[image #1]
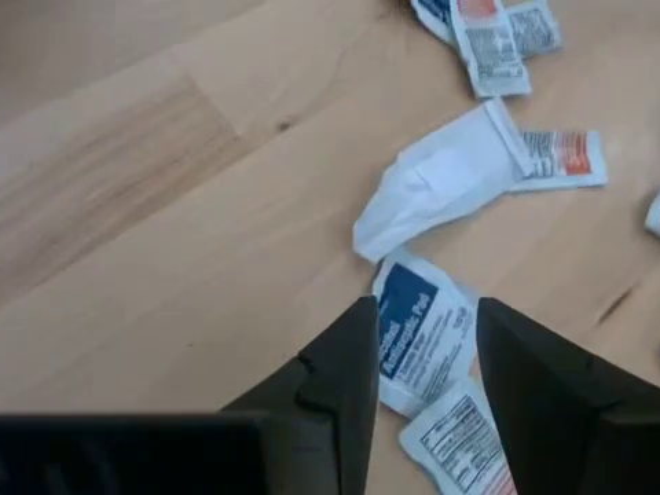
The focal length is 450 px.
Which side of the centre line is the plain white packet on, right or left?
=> right
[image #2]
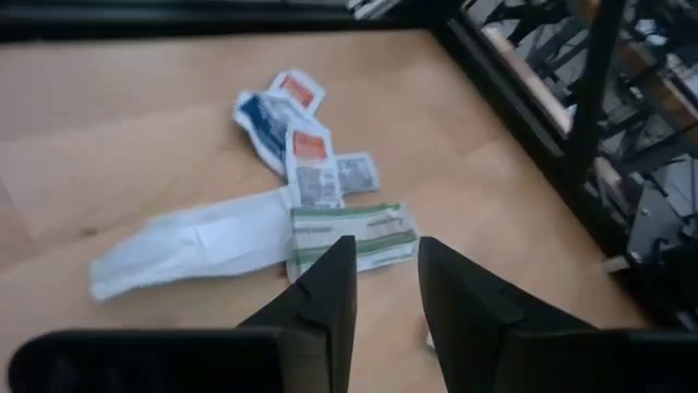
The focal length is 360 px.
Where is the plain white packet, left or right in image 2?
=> left
